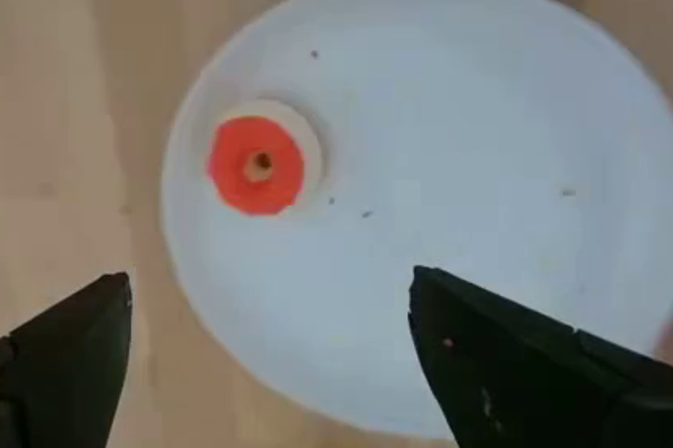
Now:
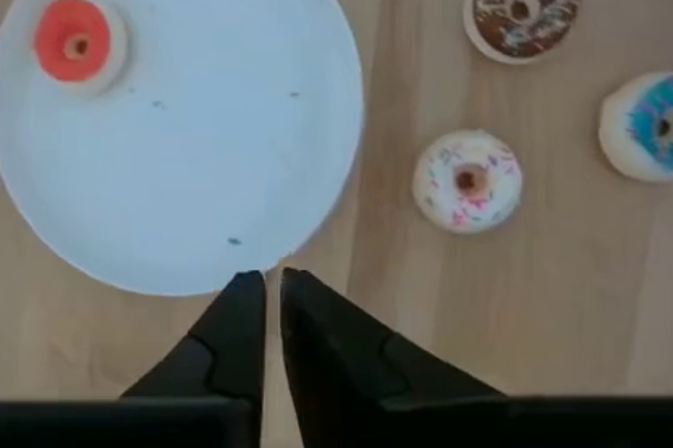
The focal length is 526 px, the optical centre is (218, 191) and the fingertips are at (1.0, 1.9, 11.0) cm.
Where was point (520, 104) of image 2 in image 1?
out of view
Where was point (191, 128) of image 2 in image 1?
[414, 242]
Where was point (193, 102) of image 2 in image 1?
[413, 210]
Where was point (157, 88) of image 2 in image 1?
[364, 195]
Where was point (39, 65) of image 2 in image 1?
[218, 195]
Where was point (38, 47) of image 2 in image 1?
[214, 175]
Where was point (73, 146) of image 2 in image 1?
[270, 273]
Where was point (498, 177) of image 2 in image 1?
out of view
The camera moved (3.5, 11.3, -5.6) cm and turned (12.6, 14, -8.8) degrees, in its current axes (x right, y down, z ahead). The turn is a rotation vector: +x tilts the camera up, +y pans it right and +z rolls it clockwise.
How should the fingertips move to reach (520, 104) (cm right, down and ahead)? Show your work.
In image 1: out of view, so can't triangulate
Depth by eye ≈ 26.2 cm
Right of the camera ≈ 15.2 cm
Down from the camera ≈ -4.4 cm
Offset = (right, down, depth) - fingertips = (15.2, -4.4, 26.2) - (1.0, 1.9, 11.0) = (14.2, -6.3, 15.2) cm
Between the fingers? no
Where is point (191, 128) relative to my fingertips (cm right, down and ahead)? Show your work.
In image 1: (414, 242)
Lens distortion: small
Without the rotation = (414, 242) rotated by (-12.6, -14, 8.8) degrees = (265, 377)
Shift in y = 377 - 128 = 249 px
Pixels from centre = 377 - 191 = 186 px
Depth = (focal length × move down - pixels from centre × move ahead) / shift = (526 × 11.3 - 186 × (-5.6)) / 249 = (5943.8 - (-1041.6)) / 249 = 6985.4 / 249 = 28.1 cm
Right of the camera = (x - centre x) × depth / focal length = (191 - 218) × 28.1 / 526 = -1.4 cm
Down from the camera = (y - centre y) × depth / focal length = (128 - 191) × 28.1 / 526 = -3.4 cm
Offset = (right, down, depth) - fingertips = (-1.4, -3.4, 28.1) - (1.0, 1.9, 11.0) = (-2.4, -5.3, 17.1) cm
Between the fingers? no
